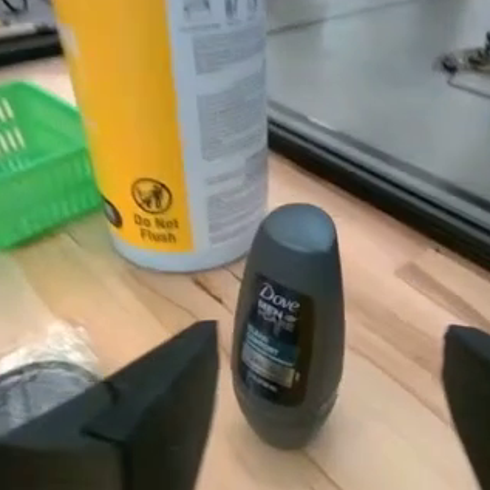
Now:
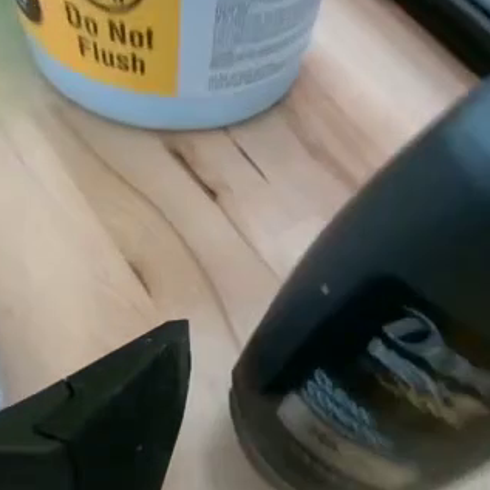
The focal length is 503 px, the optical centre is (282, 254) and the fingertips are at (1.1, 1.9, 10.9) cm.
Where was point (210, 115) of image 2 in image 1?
[214, 259]
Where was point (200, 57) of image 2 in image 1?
[203, 228]
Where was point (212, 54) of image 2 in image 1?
[209, 226]
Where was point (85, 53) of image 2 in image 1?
[144, 237]
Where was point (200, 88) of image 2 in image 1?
[206, 245]
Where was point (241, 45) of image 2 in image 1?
[224, 218]
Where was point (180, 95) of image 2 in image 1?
[195, 250]
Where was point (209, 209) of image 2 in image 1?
[218, 308]
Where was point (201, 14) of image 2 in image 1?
[200, 207]
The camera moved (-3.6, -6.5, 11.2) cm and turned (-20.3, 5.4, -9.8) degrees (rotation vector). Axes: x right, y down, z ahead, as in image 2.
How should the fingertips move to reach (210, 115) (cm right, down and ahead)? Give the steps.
Same point in image 1: (214, 259)
Lens distortion: small
Corrected for the turn = (214, 259) rotated by (20.3, -5.4, 9.8) degrees = (175, 55)
Disparity in y = 55 - 115 = -60 px
Pixels from centre = 55 - 254 = -199 px
Depth = (focal length · move down - pixels from centre · move ahead) / disparity = (503 · (-6.5) - (-199) · 11.2) / (-60) = (-3269.5 - (-2228.8)) / (-60) = -1040.7 / (-60) = 17.3 cm
Right of the camera = (x - centre x) · depth / focal length = (210 - 282) · 17.3 / 503 = -2.5 cm
Down from the camera = (y - centre y) · depth / focal length = (115 - 254) · 17.3 / 503 = -4.8 cm
From the fingertips = (right, down, depth) - fingertips = (-2.5, -4.8, 17.3) - (1.1, 1.9, 10.9) = (-3.6, -6.7, 6.4) cm
Is that point where the fingertips would close? no
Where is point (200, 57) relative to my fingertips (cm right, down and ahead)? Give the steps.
Same point in image 1: (203, 228)
Lens distortion: small
Corrected for the turn = (203, 228) rotated by (20.3, -5.4, 9.8) degrees = (166, 16)
Disparity in y = 16 - 57 = -41 px
Pixels from centre = 16 - 254 = -238 px
Depth = (focal length · move down - pixels from centre · move ahead) / disparity = (503 · (-6.5) - (-238) · 11.2) / (-41) = (-3269.5 - (-2665.6)) / (-41) = -603.9 / (-41) = 14.7 cm
Right of the camera = (x - centre x) · depth / focal length = (200 - 282) · 14.7 / 503 = -2.4 cm
Down from the camera = (y - centre y) · depth / focal length = (57 - 254) · 14.7 / 503 = -5.8 cm
From the fingertips = (right, down, depth) - fingertips = (-2.4, -5.8, 14.7) - (1.1, 1.9, 10.9) = (-3.5, -7.7, 3.8) cm
Is that point where the fingertips would close? no
